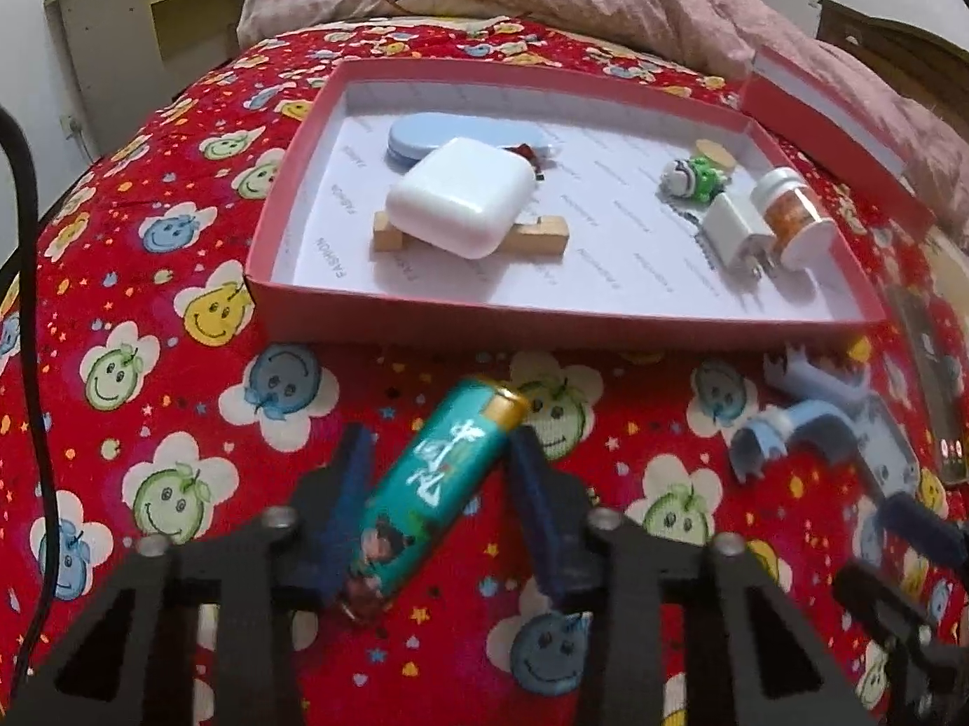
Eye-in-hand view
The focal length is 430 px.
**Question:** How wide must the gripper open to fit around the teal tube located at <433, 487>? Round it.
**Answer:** 2 cm

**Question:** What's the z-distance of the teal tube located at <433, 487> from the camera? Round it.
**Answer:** 11 cm

